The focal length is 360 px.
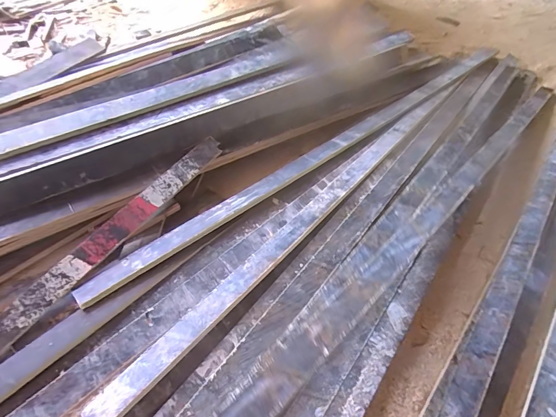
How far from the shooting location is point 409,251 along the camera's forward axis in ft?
2.146

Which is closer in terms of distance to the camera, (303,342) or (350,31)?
(303,342)

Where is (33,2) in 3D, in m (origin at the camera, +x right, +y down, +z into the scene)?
(-1.016, -0.856, 1.460)

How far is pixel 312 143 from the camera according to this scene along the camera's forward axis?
1.020 metres

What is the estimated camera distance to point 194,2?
1.591 meters

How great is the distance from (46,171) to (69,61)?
0.507 metres

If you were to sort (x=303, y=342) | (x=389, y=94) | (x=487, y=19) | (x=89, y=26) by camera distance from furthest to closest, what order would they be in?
1. (x=487, y=19)
2. (x=89, y=26)
3. (x=389, y=94)
4. (x=303, y=342)

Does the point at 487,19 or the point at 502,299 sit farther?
the point at 487,19

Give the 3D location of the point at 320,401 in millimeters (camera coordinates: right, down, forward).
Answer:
(67, 307, 584)

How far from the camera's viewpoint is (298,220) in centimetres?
79.5

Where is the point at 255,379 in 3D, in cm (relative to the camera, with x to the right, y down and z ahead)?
(-2.8, 21.0, 44.6)

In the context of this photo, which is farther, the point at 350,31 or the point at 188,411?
the point at 350,31

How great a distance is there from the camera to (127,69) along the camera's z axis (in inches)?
41.06

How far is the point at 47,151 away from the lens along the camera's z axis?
0.738 m

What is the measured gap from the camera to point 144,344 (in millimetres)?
584

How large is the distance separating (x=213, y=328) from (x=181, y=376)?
0.088 metres

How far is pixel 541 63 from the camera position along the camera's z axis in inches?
61.02

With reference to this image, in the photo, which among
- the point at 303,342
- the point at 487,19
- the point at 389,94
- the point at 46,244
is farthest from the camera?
the point at 487,19

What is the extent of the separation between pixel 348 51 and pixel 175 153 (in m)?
0.663

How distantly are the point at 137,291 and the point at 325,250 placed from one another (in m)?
0.369

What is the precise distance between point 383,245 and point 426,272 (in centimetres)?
17.5

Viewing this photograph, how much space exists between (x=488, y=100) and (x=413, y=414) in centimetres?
100.1

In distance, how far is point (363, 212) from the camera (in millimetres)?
819
